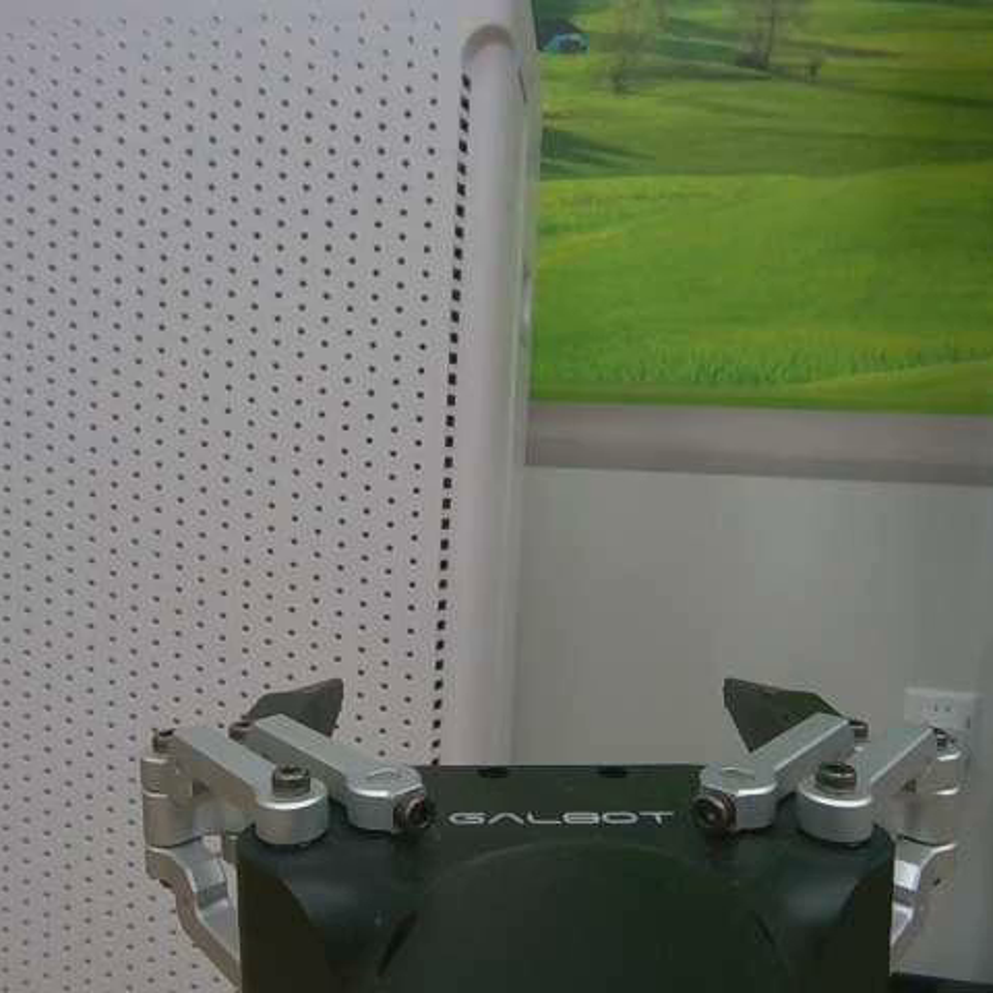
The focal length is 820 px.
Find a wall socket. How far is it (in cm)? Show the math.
Pixel: (942, 708)
Edge pixels: (905, 712), (975, 719)
Span in the image = √((975 − 905)² + (719 − 712)²) = 70 px
Physical span ≈ 8.1 cm
Distance from the camera = focal length × physical span ÷ span in the image = 820 × 8.1 ÷ 70 = 94.9 cm
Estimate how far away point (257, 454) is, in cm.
55.8
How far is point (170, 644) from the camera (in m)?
0.577
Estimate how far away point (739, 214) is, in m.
0.994
